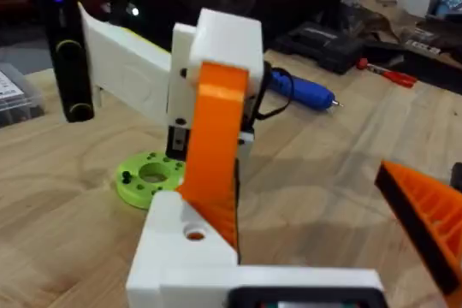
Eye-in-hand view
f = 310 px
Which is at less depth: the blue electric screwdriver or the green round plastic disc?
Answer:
For the blue electric screwdriver versus the green round plastic disc, closer to the camera is the green round plastic disc.
